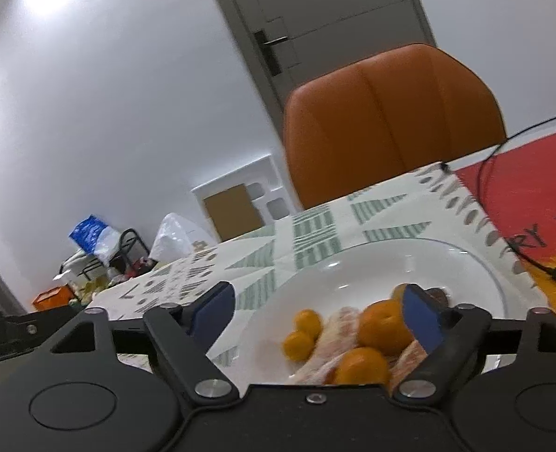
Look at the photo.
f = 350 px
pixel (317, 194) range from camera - 0.670 m.
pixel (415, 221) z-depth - 0.369 m.
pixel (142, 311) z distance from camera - 0.486 m.
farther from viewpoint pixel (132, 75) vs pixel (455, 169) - Pixel (132, 75).
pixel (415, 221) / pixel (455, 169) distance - 0.132 m.
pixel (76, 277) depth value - 1.930 m.
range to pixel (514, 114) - 0.994 m.
